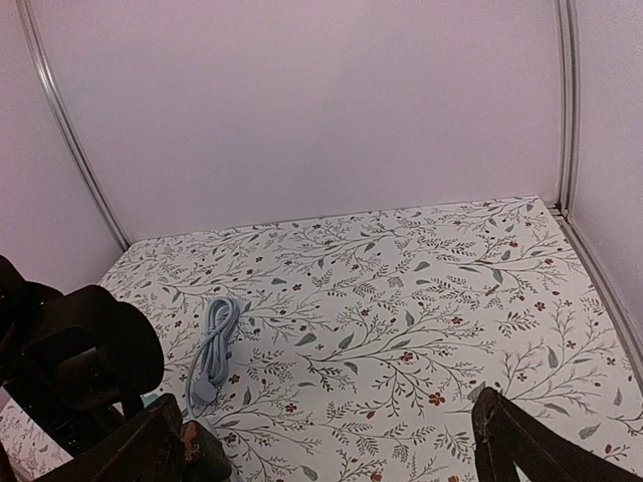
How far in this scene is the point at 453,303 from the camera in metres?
0.47

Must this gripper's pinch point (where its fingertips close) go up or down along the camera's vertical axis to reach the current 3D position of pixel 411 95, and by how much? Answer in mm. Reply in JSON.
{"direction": "up", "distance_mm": 317}

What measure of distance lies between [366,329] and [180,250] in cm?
55.9

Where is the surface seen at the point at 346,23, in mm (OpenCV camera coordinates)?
(41, -383, 527)

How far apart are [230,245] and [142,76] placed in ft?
1.48

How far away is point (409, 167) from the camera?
0.67 m

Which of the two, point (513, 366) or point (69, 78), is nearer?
point (513, 366)

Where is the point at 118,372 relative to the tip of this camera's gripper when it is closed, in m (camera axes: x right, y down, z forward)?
(-0.109, 0.018, 0.056)

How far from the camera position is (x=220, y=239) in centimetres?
81.7

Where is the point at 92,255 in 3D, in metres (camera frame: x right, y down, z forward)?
(-0.667, 0.048, 0.841)

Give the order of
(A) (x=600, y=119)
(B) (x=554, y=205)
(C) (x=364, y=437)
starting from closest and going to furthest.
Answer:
(C) (x=364, y=437)
(A) (x=600, y=119)
(B) (x=554, y=205)

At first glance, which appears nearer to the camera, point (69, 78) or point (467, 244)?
point (467, 244)

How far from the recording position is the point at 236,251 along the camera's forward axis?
2.466ft

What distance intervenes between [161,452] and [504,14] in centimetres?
69.3

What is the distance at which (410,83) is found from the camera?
1.874 ft

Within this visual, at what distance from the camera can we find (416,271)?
55.1 cm

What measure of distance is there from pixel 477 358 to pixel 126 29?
90.8 centimetres

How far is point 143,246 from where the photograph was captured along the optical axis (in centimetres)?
91.2

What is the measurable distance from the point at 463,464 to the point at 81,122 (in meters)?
1.08

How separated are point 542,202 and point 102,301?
74.3 cm

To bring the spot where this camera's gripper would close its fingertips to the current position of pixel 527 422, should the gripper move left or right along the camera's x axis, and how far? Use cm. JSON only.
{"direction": "right", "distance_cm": 5.1}

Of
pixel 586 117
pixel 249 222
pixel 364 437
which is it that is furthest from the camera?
pixel 249 222

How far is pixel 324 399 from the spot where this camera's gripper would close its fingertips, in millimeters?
339

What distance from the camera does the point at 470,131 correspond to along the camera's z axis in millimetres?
597

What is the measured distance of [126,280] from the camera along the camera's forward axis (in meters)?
0.77

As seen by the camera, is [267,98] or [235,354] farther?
[267,98]

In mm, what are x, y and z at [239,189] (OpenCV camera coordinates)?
(-194, -116, 779)
